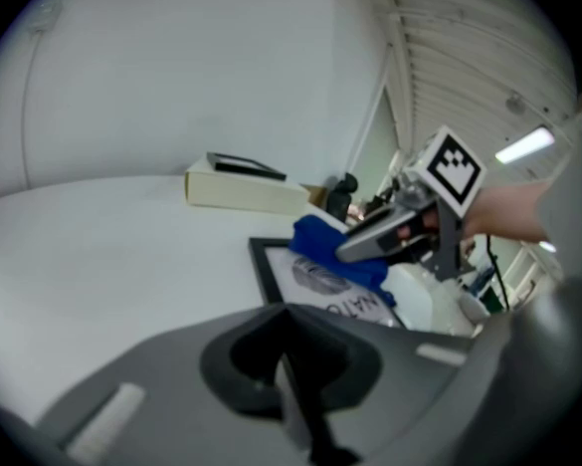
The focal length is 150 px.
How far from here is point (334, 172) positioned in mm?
1210

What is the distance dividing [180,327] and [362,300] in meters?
0.18

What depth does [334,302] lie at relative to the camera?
143 millimetres

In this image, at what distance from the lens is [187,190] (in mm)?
214

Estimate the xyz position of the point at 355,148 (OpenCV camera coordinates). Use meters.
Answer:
(0.605, -0.774, 1.224)

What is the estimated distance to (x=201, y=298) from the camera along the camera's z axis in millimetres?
110

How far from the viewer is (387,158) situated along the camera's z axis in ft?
8.77

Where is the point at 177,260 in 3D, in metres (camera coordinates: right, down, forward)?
(-0.118, 0.029, 0.132)

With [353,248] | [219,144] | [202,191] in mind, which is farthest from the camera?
[219,144]

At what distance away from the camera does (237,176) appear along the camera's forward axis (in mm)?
247

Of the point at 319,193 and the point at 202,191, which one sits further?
the point at 319,193

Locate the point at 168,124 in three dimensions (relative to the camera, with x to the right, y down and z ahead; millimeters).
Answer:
(-369, -330, 313)

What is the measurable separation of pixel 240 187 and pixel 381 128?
2.65m

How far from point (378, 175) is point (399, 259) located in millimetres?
3203

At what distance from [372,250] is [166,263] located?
0.22m

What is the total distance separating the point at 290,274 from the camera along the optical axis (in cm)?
15.9

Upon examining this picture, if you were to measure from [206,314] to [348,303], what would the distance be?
140 mm

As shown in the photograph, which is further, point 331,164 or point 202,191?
point 331,164

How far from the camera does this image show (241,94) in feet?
1.35

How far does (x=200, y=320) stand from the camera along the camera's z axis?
9.5 cm

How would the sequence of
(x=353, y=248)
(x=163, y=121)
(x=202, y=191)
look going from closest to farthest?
(x=353, y=248) < (x=202, y=191) < (x=163, y=121)

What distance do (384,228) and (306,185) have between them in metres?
0.93
